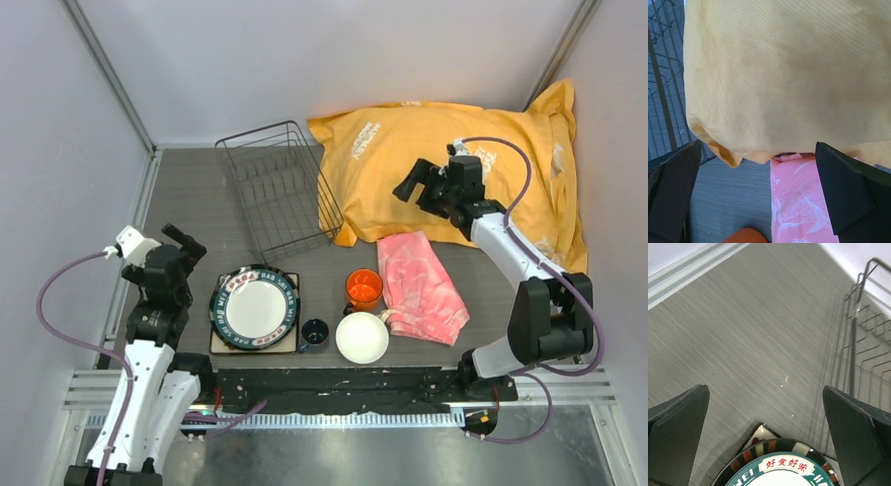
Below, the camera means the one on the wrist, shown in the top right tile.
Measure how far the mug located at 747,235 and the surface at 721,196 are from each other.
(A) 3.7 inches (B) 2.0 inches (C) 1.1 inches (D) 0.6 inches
(A) 3.7 inches
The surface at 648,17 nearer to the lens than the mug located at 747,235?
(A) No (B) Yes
(A) No
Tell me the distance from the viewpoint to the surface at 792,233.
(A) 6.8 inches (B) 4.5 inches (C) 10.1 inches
(C) 10.1 inches
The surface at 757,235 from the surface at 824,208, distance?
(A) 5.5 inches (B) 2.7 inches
(A) 5.5 inches
